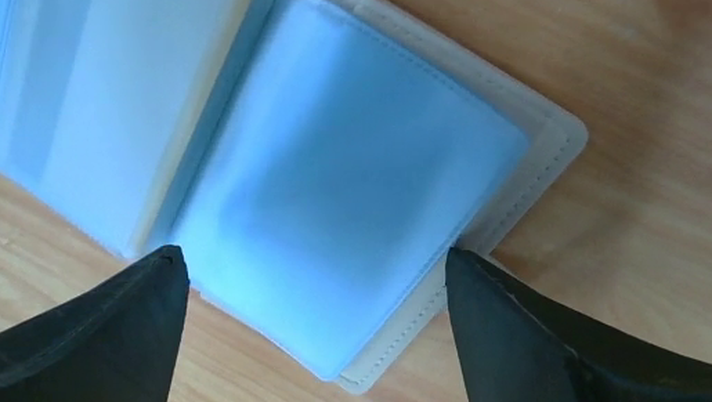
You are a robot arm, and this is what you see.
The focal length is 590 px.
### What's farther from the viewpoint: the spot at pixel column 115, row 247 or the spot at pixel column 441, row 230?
spot at pixel column 115, row 247

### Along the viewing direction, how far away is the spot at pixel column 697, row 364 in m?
0.079

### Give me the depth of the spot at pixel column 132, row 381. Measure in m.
0.108

